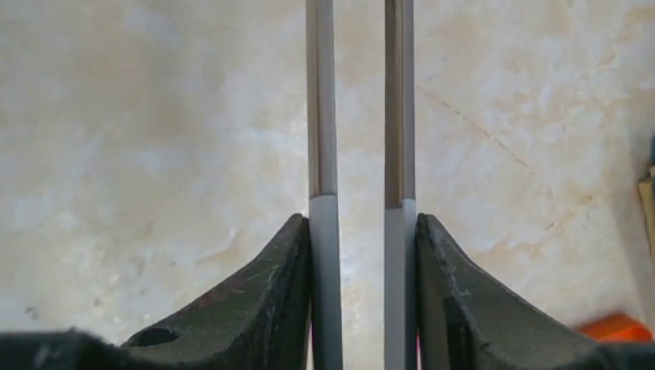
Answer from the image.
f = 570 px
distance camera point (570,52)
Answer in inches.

That's 12.3 inches.

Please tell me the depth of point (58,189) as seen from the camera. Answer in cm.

It's roughly 25.4 centimeters from the lens.

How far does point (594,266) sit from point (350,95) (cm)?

It comes to 19.3 centimeters.

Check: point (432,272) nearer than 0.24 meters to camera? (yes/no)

Yes

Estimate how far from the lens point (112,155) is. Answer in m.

Depth: 0.257 meters.

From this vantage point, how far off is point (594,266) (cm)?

34.2 centimeters.

